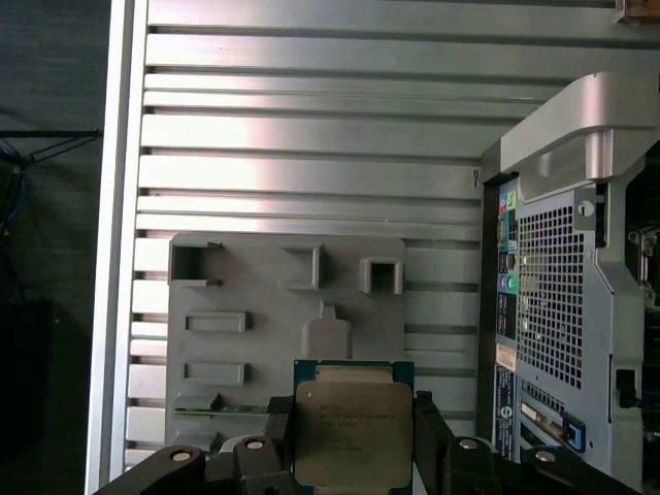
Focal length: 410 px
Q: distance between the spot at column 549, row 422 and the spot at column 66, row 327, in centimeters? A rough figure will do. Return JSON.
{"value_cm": 135}
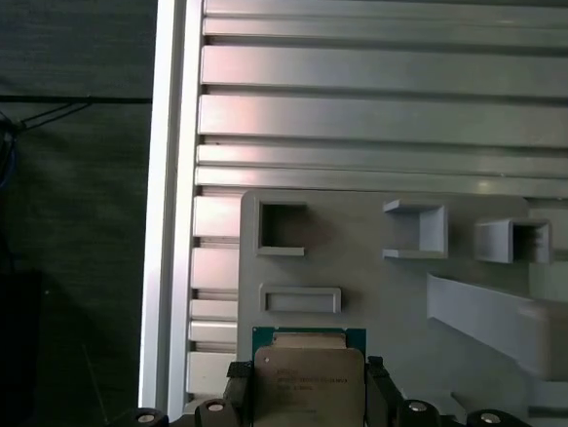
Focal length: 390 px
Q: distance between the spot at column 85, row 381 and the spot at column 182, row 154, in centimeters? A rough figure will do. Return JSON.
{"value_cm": 111}
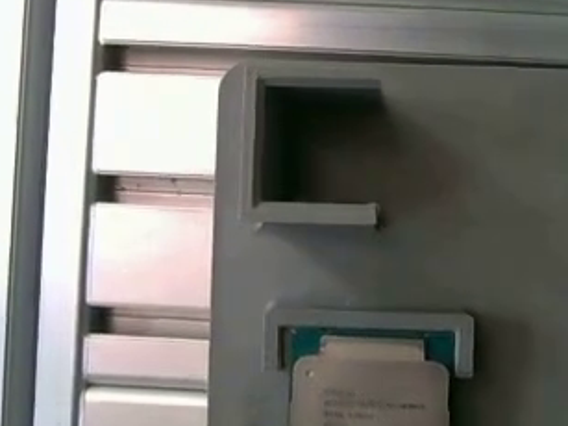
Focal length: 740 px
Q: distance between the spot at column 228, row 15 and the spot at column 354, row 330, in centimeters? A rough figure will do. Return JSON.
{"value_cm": 10}
